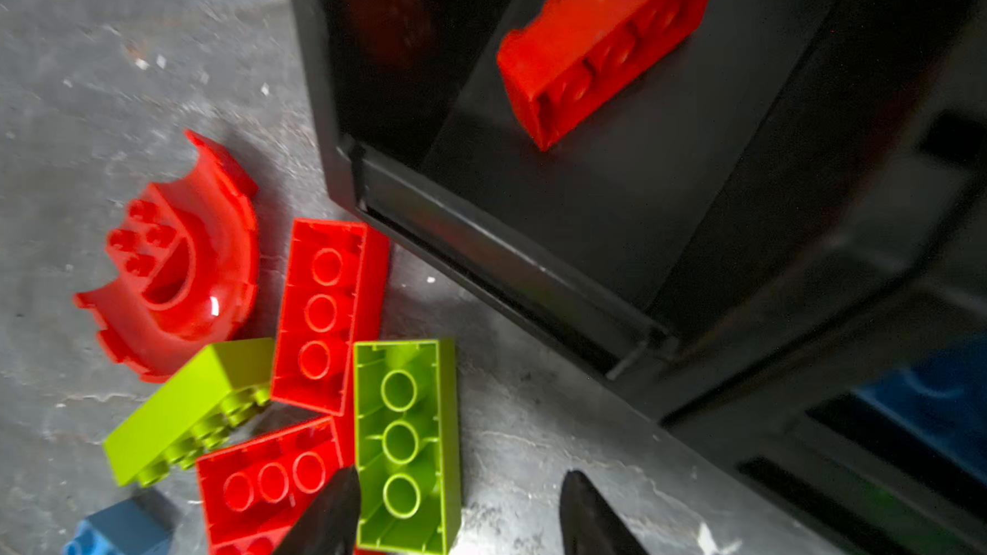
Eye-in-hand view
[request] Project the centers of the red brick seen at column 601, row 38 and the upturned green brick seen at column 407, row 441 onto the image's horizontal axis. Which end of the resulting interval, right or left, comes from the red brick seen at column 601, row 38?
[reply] right
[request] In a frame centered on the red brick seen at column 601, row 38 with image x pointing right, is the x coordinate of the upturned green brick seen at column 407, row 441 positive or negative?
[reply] negative
